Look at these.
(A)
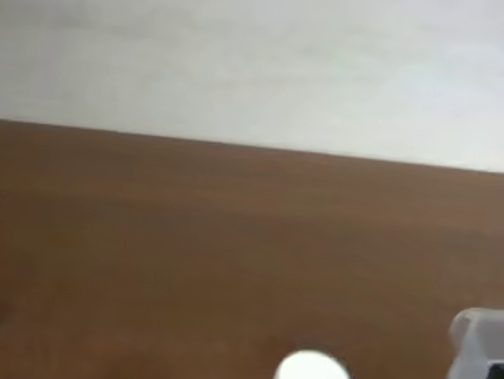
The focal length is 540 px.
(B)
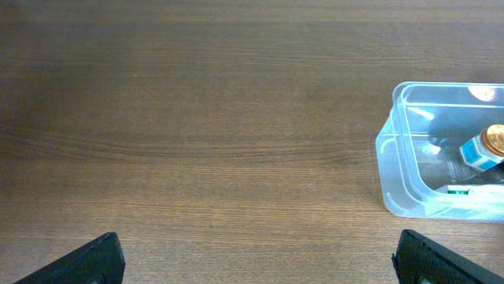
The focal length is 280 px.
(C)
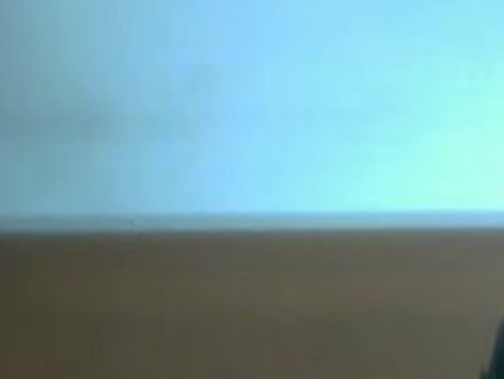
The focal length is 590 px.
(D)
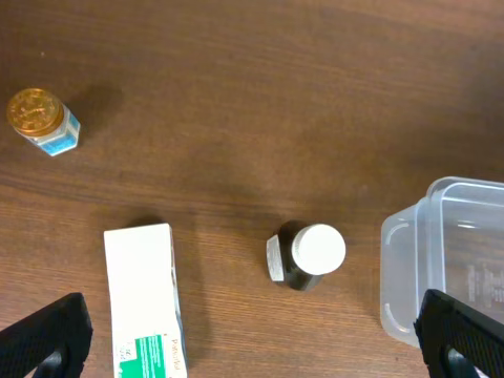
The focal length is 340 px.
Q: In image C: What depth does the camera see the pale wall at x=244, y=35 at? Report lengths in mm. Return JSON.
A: {"result_mm": 585}
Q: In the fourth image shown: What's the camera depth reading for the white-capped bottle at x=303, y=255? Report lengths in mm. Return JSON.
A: {"result_mm": 204}
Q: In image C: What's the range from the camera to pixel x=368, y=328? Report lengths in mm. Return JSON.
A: {"result_mm": 519}
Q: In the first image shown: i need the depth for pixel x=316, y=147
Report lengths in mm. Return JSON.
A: {"result_mm": 655}
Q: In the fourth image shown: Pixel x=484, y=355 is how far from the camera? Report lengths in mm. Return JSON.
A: {"result_mm": 68}
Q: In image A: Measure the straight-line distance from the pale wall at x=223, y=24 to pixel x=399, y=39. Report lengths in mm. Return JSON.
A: {"result_mm": 190}
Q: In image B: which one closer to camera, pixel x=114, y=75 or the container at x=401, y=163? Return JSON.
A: {"result": "container at x=401, y=163"}
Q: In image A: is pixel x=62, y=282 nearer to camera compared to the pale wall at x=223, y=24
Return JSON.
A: {"result": true}
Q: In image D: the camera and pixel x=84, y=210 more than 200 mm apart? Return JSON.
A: {"result": true}
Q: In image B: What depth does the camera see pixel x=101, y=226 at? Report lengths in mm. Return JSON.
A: {"result_mm": 338}
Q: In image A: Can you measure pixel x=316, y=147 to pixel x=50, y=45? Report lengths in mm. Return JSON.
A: {"result_mm": 325}
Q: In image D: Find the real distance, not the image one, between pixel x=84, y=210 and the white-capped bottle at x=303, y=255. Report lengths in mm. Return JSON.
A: {"result_mm": 206}
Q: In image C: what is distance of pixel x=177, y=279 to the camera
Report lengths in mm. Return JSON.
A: {"result_mm": 582}
